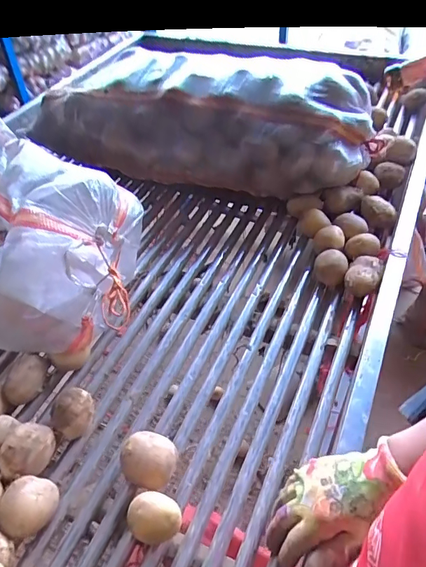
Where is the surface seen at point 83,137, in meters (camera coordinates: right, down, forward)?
(-0.273, -0.308, 0.915)

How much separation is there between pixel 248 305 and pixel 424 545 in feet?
1.65

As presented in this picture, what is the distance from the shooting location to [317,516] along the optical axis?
406 millimetres

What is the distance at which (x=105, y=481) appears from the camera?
52.2cm

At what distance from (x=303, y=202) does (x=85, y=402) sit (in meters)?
0.52

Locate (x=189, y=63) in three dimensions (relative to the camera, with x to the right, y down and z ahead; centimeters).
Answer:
(-5.0, -46.5, 91.5)

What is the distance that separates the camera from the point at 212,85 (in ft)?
2.61

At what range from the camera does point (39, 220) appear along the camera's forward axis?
0.61 m

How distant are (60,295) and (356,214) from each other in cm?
50.8

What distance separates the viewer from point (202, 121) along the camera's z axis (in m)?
0.79

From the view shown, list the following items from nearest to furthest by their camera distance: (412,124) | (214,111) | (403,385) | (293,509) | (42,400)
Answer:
(293,509), (42,400), (214,111), (412,124), (403,385)

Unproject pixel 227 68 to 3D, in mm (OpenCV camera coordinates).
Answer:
(30, -444, 892)

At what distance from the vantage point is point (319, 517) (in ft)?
1.33

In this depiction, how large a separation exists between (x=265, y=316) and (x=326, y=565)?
0.36 m

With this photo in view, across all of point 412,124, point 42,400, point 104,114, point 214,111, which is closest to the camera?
point 42,400

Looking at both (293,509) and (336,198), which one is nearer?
(293,509)

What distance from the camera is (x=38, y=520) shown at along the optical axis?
47.2cm

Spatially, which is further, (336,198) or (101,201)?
(336,198)

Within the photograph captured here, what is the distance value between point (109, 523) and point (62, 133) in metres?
0.79

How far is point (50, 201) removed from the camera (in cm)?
62.4

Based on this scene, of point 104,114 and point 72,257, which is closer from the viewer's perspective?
point 72,257

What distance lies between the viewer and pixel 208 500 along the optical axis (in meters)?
0.50

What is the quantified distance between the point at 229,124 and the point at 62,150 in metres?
0.42
